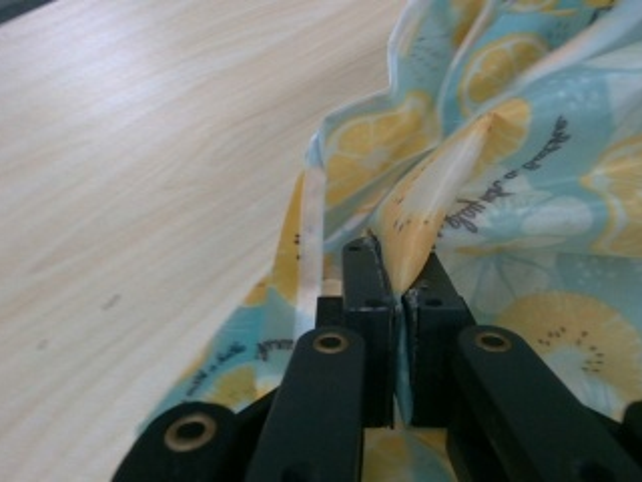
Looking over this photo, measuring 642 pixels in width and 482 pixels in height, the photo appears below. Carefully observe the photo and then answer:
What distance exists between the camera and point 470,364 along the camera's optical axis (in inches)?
2.54

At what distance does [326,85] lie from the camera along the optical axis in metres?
0.254

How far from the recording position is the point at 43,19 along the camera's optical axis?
283 mm

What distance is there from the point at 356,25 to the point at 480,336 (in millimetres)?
252

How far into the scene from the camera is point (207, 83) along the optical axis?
0.257 m

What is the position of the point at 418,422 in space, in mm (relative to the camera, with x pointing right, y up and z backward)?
(18, -34, -79)

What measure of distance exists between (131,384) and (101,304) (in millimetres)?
41

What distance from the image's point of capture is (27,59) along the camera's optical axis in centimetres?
27.0

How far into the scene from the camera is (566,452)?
4.7cm

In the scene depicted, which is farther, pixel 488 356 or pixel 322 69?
pixel 322 69

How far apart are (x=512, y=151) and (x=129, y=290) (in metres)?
0.177

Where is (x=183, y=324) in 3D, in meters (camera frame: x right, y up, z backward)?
(-0.062, -0.038, -0.201)

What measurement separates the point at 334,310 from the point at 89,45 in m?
0.268

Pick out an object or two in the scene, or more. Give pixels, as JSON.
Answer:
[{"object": "white strap", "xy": [311, 242]}]

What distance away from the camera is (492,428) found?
0.056 m

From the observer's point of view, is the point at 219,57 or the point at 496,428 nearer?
the point at 496,428

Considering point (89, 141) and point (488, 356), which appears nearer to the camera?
point (488, 356)

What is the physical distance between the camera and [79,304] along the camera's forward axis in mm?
208
